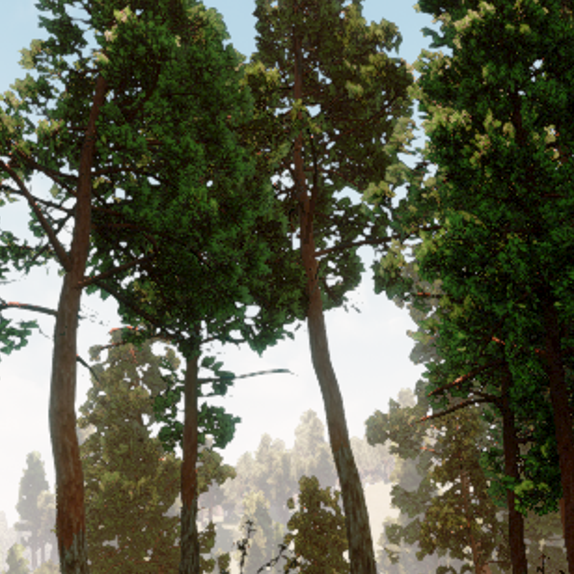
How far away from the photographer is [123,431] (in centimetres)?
6215

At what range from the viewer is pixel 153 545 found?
195ft

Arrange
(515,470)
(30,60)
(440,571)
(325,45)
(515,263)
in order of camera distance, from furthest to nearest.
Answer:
(440,571), (325,45), (30,60), (515,470), (515,263)

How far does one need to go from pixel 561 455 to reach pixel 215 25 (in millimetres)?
15867

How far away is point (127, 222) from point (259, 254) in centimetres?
465

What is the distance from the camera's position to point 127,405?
66.6 m

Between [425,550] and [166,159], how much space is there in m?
40.8

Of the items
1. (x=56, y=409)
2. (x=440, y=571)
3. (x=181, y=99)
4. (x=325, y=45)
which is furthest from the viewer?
(x=440, y=571)

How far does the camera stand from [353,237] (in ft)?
109

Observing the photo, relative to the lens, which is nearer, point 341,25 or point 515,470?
point 515,470

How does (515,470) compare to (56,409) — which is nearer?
(56,409)

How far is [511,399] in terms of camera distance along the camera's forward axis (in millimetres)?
16597

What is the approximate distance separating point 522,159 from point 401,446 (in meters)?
66.0

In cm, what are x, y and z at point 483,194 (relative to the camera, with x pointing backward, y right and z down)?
(-1273, 443, -207)

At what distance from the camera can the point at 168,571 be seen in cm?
6017

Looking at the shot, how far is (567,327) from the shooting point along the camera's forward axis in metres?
18.5

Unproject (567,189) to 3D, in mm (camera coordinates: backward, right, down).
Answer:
(-12375, 6273, -2205)

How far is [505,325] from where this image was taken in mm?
17288

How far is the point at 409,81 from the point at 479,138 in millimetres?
18289

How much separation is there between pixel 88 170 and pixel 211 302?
540cm

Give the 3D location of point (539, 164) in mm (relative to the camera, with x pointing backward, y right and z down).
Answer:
(-12527, 5669, -2748)

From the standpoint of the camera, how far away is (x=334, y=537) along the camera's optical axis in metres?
49.1

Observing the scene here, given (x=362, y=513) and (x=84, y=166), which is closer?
(x=84, y=166)
